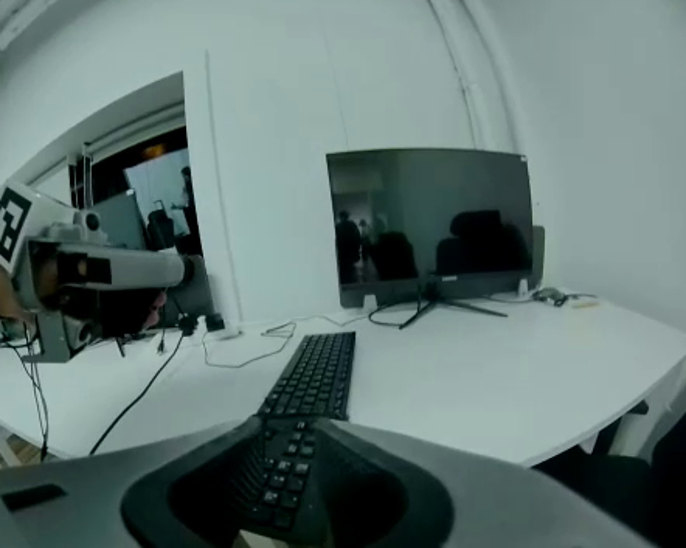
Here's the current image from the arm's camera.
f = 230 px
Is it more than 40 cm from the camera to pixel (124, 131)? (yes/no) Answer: Yes
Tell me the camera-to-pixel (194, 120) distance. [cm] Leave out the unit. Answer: 68.7
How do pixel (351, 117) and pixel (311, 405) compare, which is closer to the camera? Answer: pixel (311, 405)
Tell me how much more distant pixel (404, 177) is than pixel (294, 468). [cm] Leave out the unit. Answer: 42.8
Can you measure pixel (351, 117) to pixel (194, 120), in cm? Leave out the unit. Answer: 57.4
